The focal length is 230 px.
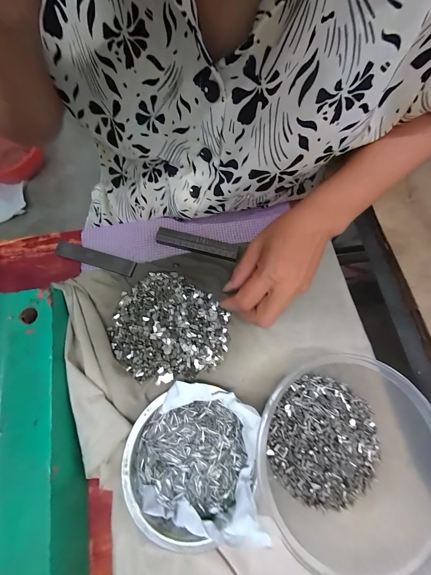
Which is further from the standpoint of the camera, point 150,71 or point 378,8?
point 150,71

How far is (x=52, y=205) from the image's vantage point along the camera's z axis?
105.5 cm

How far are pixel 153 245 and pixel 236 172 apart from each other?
0.429 feet

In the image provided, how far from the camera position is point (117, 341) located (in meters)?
0.240

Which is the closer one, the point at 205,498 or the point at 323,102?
the point at 323,102

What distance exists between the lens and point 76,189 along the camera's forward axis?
3.588ft

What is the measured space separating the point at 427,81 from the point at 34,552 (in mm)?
430

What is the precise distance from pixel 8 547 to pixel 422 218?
0.479 metres

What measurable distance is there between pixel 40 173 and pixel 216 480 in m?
1.434

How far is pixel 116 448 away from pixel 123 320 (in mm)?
115

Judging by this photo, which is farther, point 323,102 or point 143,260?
point 143,260

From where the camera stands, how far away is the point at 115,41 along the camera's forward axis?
165 mm

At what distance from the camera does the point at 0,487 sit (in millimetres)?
165

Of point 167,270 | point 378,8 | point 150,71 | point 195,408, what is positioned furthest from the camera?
point 167,270

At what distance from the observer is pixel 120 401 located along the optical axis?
21.8 centimetres

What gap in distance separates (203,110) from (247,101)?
39 millimetres

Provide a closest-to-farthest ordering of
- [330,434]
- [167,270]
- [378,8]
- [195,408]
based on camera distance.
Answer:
1. [378,8]
2. [330,434]
3. [195,408]
4. [167,270]

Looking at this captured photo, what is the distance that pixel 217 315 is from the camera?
0.253 metres

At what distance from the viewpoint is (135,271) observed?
26.4 cm

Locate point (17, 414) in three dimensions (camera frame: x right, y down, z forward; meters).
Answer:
(-0.156, 0.100, 0.181)

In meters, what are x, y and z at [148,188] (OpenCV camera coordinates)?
(-0.084, -0.124, 0.286)

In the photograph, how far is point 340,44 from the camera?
13.4 cm

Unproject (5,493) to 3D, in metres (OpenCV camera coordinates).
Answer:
(-0.151, 0.149, 0.165)
